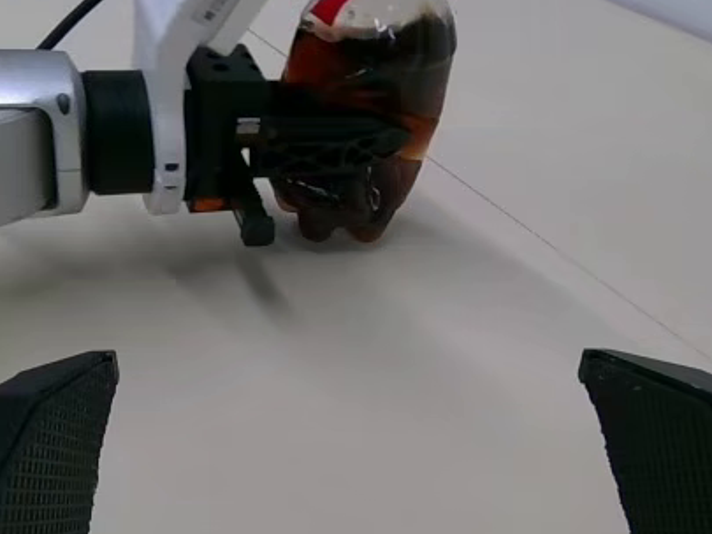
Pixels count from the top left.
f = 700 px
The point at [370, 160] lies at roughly 299 mm from the camera.
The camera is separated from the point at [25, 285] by 276 mm.
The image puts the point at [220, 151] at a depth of 268 mm.
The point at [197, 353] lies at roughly 261 mm from the camera.
